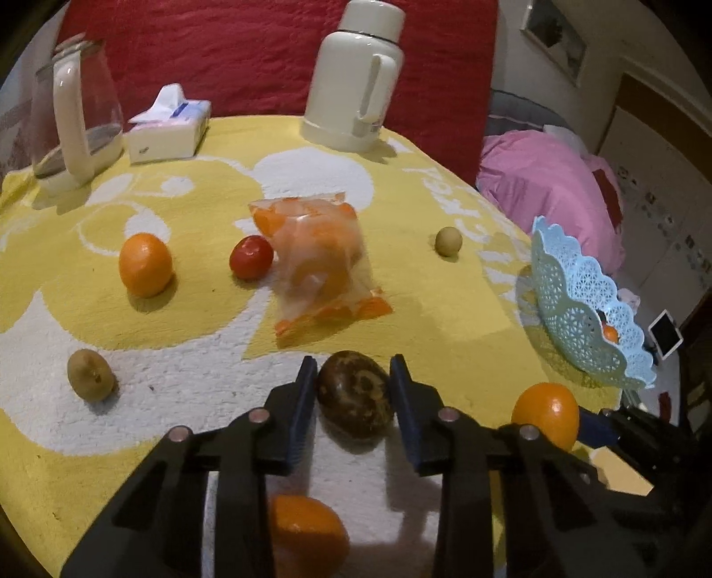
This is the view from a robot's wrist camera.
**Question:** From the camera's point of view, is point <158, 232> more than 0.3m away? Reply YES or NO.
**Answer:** NO

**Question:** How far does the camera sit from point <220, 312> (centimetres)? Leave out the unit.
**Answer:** 14.7

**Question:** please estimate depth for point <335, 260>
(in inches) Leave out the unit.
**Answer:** 5.5

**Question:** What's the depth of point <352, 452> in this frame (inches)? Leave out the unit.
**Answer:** 4.5

